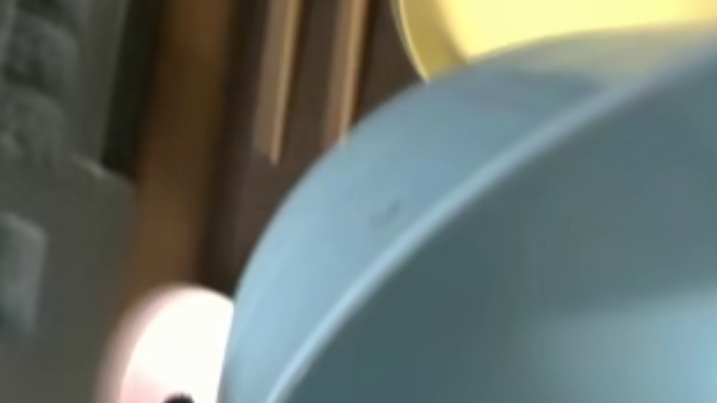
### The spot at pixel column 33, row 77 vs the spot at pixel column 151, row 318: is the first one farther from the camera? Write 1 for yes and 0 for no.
1

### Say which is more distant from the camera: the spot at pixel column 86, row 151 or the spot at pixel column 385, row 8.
the spot at pixel column 86, row 151

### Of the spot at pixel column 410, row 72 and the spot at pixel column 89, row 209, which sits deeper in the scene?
the spot at pixel column 89, row 209

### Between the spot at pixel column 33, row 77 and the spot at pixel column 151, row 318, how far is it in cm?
approximately 15.6 cm

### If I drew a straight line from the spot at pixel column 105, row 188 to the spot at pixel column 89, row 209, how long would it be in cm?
approximately 1.6 cm

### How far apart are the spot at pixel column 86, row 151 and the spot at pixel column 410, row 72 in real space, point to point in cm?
approximately 19.9 cm

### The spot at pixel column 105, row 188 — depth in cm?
approximately 42.3 cm

